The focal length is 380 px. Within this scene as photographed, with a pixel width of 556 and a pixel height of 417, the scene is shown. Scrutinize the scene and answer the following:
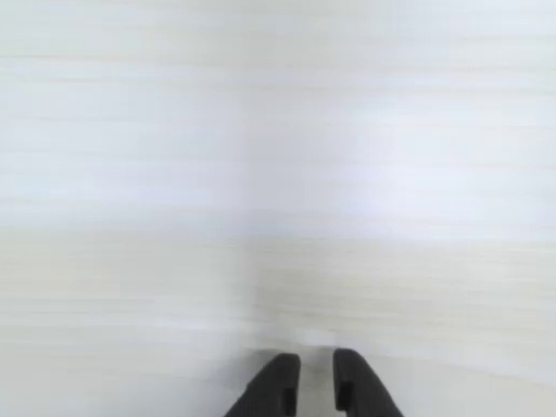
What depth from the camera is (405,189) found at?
5.04 inches

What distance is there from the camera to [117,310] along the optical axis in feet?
0.410

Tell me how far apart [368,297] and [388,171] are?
42mm

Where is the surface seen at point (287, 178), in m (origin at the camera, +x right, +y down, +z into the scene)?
(0.003, -0.010, 0.128)

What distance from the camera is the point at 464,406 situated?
0.404 feet

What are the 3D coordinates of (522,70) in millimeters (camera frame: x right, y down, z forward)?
(79, -44, 130)

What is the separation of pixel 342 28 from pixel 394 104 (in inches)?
1.18

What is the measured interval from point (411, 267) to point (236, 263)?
59mm

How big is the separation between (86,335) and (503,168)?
0.493 feet

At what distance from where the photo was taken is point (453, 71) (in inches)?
5.14

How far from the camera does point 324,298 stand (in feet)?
0.412

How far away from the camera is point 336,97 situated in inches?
5.11

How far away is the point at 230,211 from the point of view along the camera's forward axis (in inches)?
5.02

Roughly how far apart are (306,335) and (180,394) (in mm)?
48

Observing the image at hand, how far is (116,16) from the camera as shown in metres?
0.131

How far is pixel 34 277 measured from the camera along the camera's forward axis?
0.126m

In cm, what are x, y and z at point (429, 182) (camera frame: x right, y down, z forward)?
(5.0, -0.8, 12.8)

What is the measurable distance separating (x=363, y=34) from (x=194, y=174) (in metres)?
0.072
